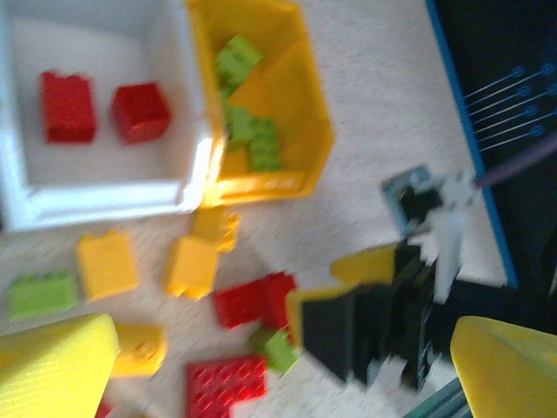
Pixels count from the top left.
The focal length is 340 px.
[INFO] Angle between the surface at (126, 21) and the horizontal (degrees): 89
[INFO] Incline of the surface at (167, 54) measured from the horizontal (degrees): 89
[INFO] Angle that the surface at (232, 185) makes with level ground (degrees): 50
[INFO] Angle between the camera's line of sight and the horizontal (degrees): 54
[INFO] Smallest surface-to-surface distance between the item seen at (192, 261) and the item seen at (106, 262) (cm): 2.1
